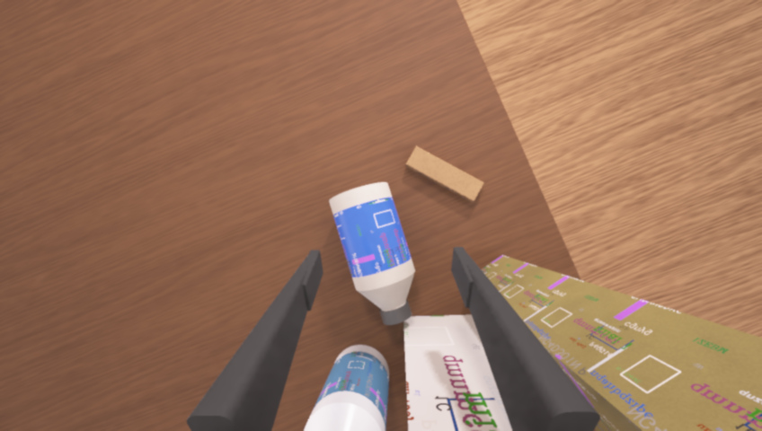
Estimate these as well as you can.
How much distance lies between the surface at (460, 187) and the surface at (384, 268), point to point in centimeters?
12.2 cm
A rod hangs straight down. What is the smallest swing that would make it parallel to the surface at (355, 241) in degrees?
64 degrees
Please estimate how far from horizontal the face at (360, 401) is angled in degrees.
90 degrees
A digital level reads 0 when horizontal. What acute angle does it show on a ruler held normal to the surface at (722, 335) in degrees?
0 degrees
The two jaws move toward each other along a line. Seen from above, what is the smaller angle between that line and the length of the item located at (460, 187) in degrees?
31 degrees
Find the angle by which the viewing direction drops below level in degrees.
86 degrees
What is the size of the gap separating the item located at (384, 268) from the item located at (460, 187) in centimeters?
3.3 cm
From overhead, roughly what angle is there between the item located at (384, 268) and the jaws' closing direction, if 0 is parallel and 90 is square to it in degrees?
74 degrees
